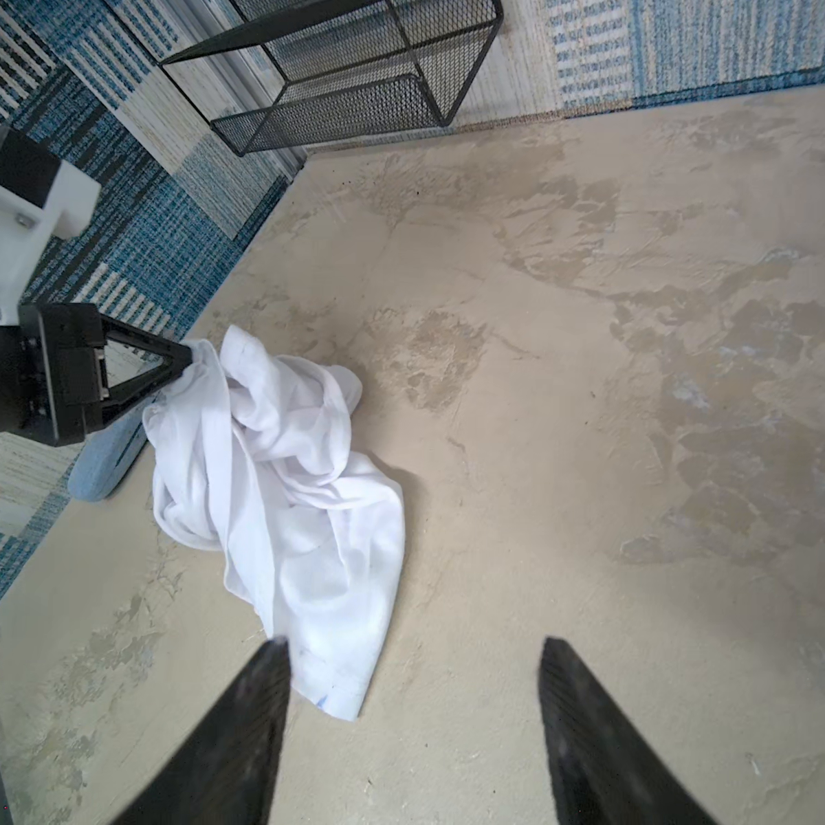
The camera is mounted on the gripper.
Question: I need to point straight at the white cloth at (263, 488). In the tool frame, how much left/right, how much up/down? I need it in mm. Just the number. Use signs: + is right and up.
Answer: -98, -98

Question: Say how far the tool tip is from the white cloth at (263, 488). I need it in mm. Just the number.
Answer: 238

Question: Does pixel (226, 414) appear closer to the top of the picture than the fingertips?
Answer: yes

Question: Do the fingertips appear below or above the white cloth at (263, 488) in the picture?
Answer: below

